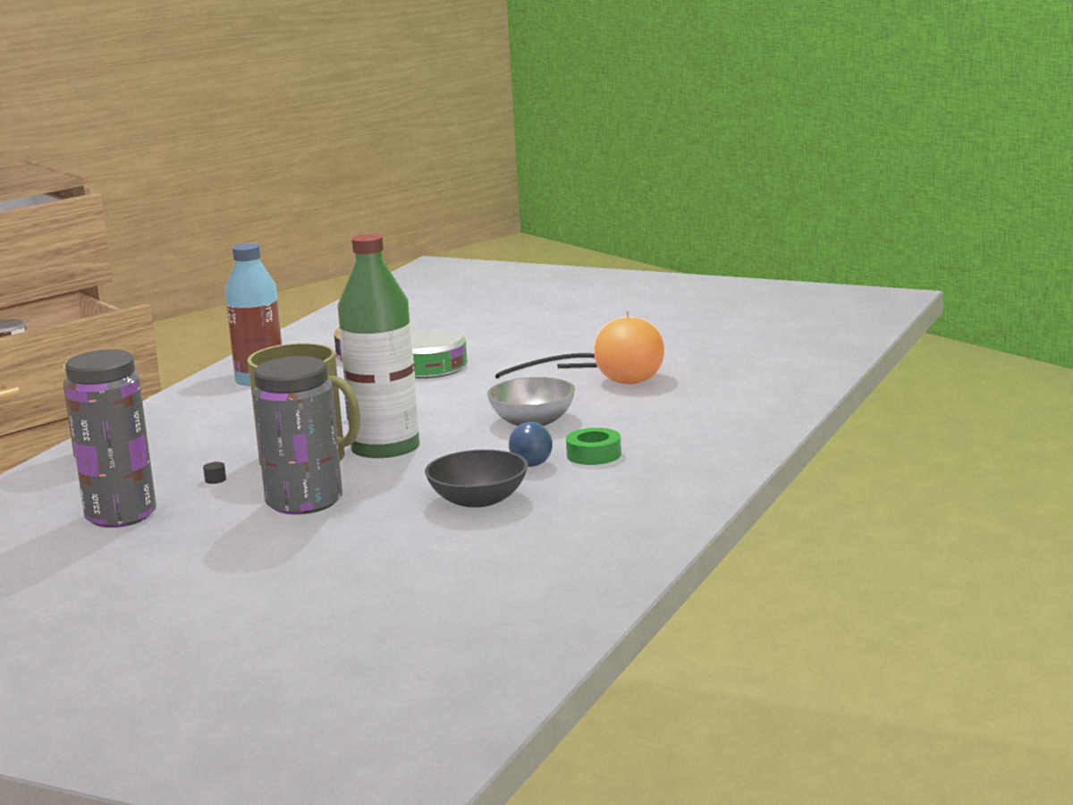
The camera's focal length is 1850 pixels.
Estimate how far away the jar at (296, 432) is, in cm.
168.6
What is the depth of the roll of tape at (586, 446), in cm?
178.1
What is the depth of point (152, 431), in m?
1.940
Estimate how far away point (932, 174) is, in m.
4.686
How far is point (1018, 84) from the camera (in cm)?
440.9
